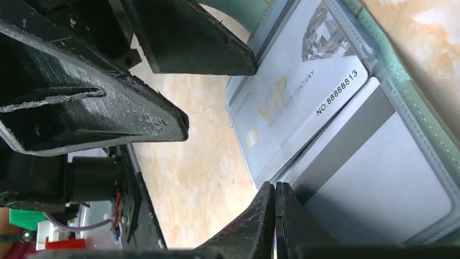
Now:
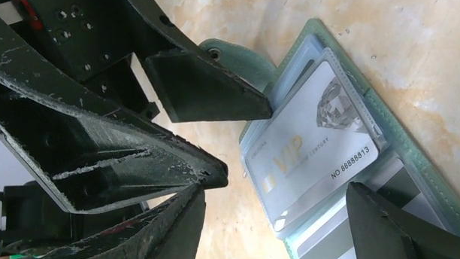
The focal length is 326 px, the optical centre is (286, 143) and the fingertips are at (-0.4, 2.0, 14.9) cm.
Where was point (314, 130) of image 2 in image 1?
[299, 65]
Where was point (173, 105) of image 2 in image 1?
[154, 54]
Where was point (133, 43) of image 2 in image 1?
out of view
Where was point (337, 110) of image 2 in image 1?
[323, 37]
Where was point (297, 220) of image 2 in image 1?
[280, 170]
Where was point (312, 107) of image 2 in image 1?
[297, 41]
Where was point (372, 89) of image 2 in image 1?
[365, 9]
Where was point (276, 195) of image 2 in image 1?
[259, 148]
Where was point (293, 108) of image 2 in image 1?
[278, 46]
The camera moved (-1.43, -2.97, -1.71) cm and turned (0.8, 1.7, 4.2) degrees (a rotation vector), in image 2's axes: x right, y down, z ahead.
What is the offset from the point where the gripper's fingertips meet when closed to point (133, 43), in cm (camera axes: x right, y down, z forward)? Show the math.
In image 1: out of view, so can't triangulate
Depth: about 19.4 cm
Right of the camera = (x - centre x) * depth / focal length = (133 - 286) * 19.4 / 326 = -9.1 cm
Down from the camera = (y - centre y) * depth / focal length = (43 - 143) * 19.4 / 326 = -6.0 cm
Offset = (right, down, depth) - fingertips = (-9.1, -6.0, 19.4) - (-0.4, 2.0, 14.9) = (-8.7, -8.0, 4.5) cm
Between the fingers? no
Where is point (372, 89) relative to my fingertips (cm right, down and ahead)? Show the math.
In image 1: (365, 9)
Lens distortion: small
Corrected for the turn = (365, 9) rotated by (-0.8, -1.7, -4.2) degrees = (345, 10)
Disparity in y = 10 - 89 = -79 px
Pixels from centre = 10 - 143 = -133 px
Depth = (focal length * move down - pixels from centre * move ahead) / disparity = (326 * (-2.97) - (-133) * (-1.71)) / (-79) = (-968.22 - 227.43) / (-79) = -1195.65 / (-79) = 15.1 cm
Right of the camera = (x - centre x) * depth / focal length = (372 - 286) * 15.1 / 326 = 4.0 cm
Down from the camera = (y - centre y) * depth / focal length = (89 - 143) * 15.1 / 326 = -2.5 cm
Offset = (right, down, depth) - fingertips = (4.0, -2.5, 15.1) - (-0.4, 2.0, 14.9) = (4.4, -4.5, 0.2) cm
Between the fingers? no
